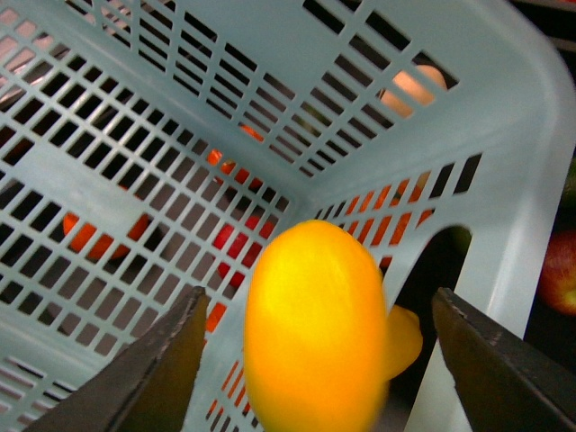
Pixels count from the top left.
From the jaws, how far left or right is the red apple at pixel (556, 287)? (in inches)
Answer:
Right by 9.3 inches.
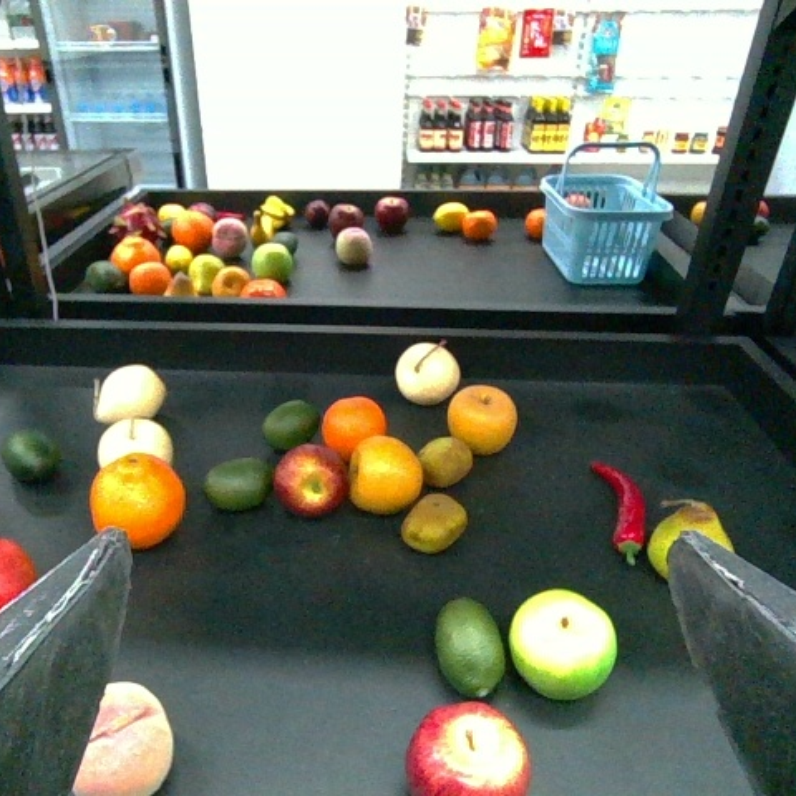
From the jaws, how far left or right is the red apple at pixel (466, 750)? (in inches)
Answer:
Right by 2.9 inches.
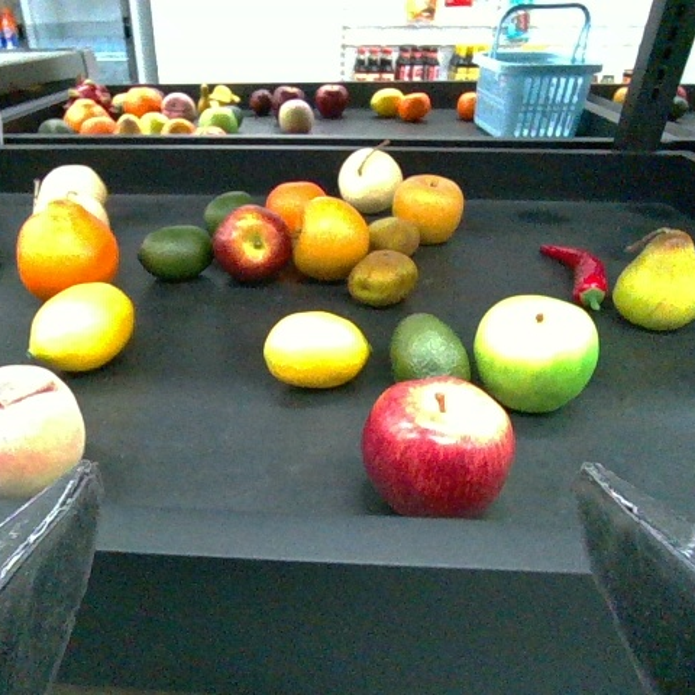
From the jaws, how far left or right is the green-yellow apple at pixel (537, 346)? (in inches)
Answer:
Right by 6.5 inches.
